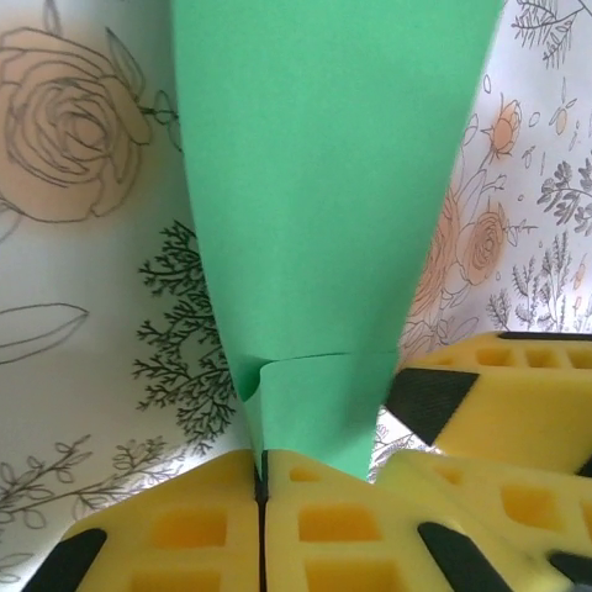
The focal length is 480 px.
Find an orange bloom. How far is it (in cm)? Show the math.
Position in the image: (440, 258)
Endpoints: (423, 312), (457, 204)
Size in pixels = √((457 - 423)² + (312 - 204)²) = 113 px
Physical size ≈ 3.5 cm
Depth = focal length · physical size / size in pixels = 480 · 3.5 / 113 = 14.9 cm
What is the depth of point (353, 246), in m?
0.113
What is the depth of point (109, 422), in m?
0.087
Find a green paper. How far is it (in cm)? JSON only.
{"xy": [326, 107], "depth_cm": 9.6}
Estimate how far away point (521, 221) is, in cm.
18.3
